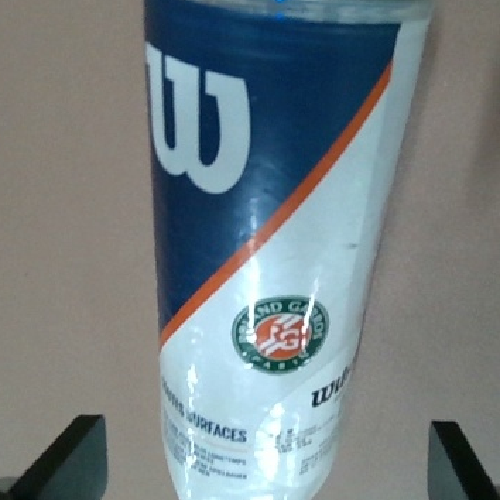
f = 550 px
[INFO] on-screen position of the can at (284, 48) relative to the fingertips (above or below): above
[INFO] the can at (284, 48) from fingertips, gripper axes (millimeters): 7 to the right; 107 up; 41 back
